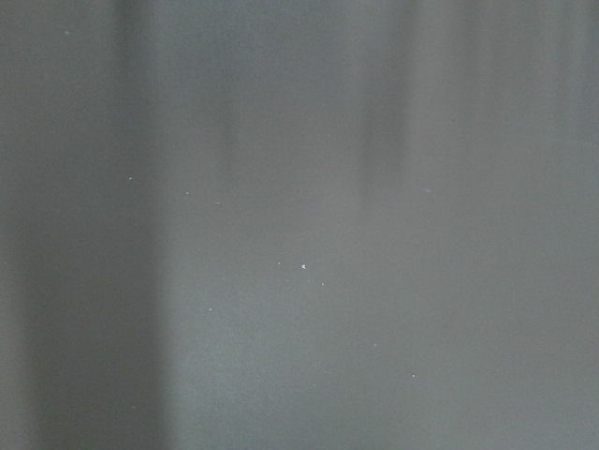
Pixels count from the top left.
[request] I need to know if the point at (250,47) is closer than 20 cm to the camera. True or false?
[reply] False
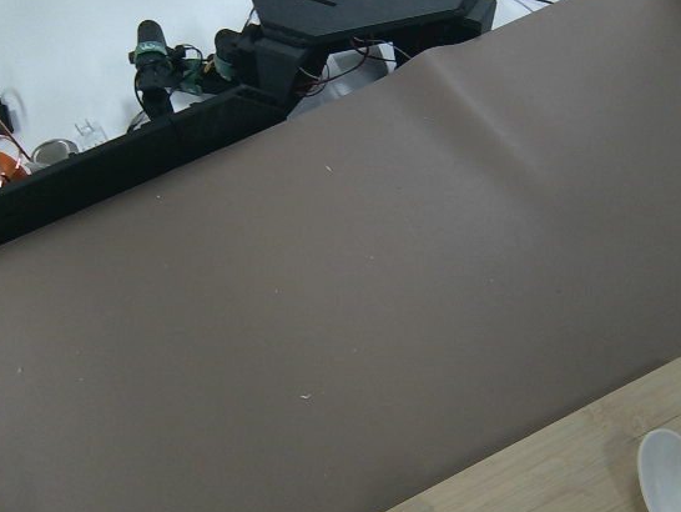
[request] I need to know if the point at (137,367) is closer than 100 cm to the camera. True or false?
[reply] True
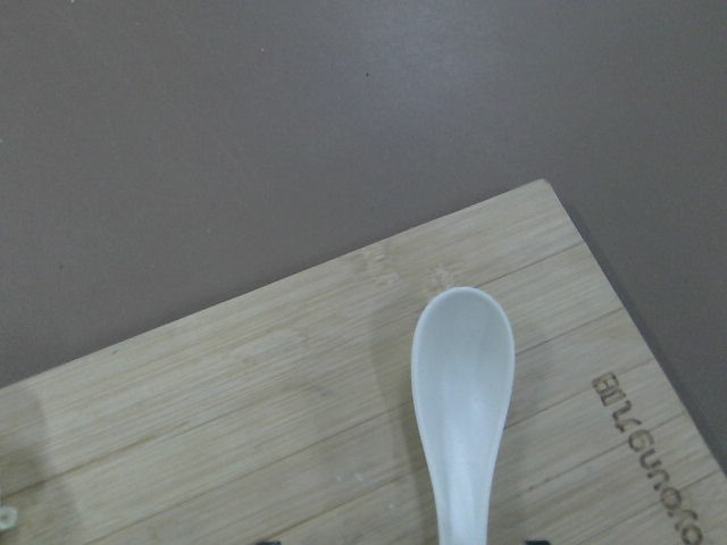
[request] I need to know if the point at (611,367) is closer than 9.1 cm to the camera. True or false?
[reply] False
